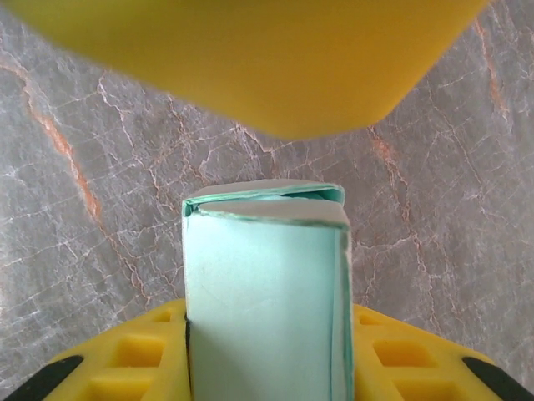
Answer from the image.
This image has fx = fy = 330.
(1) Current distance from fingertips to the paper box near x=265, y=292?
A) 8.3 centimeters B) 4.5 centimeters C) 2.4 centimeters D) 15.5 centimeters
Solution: C) 2.4 centimeters
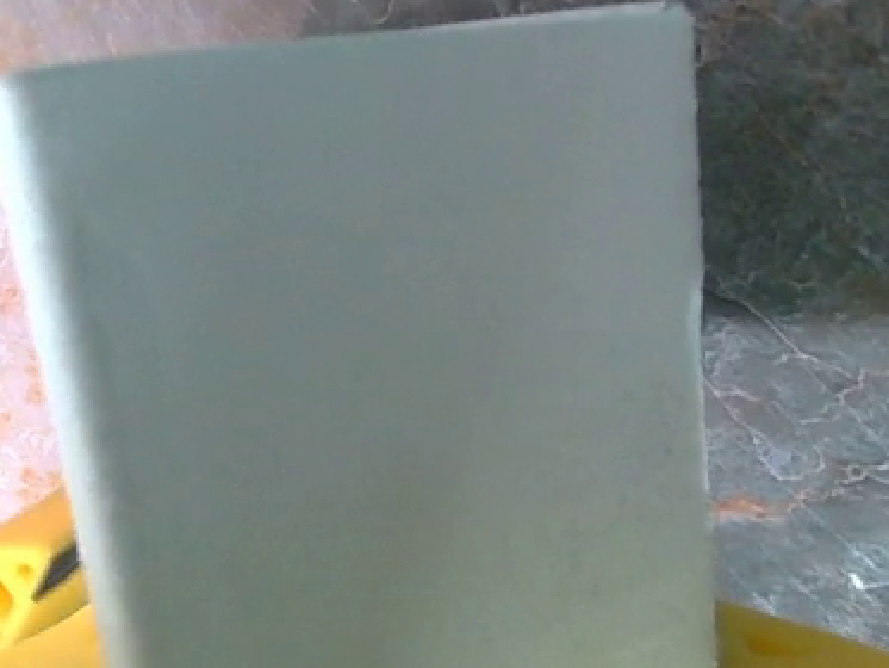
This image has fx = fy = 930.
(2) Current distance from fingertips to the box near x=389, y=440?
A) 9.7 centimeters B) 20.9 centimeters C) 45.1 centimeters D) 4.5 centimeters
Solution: D) 4.5 centimeters
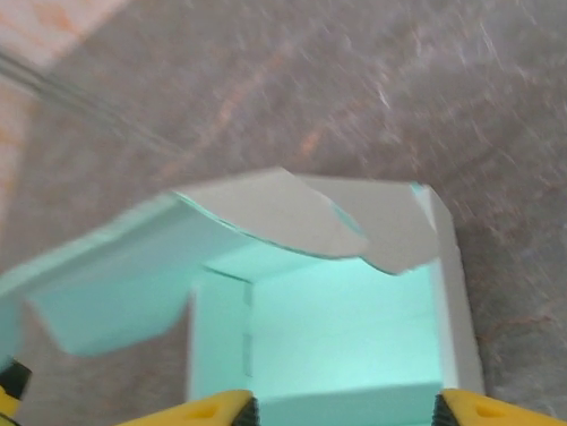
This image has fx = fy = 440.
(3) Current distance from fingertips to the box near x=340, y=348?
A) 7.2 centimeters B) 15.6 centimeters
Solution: B) 15.6 centimeters
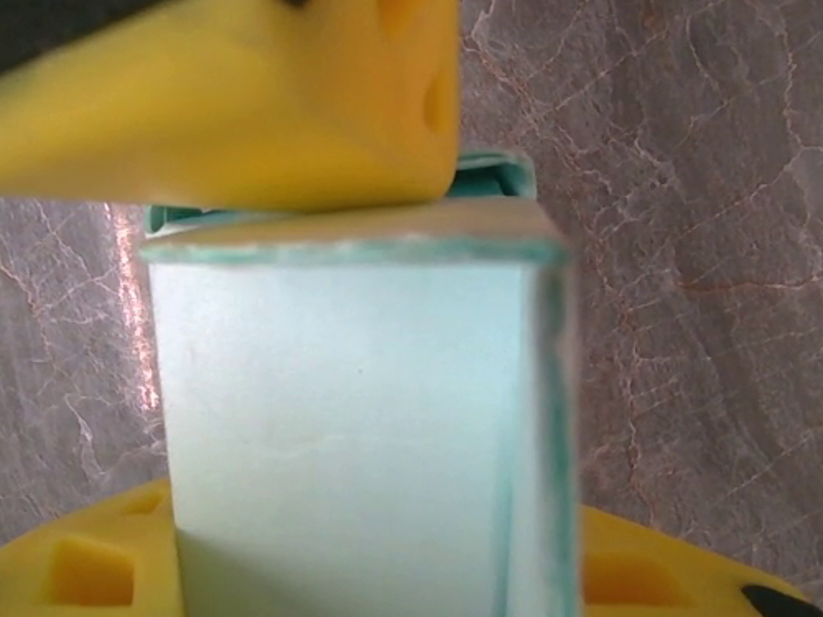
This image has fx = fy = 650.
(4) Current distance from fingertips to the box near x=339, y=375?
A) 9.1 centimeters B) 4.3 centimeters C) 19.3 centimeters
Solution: B) 4.3 centimeters
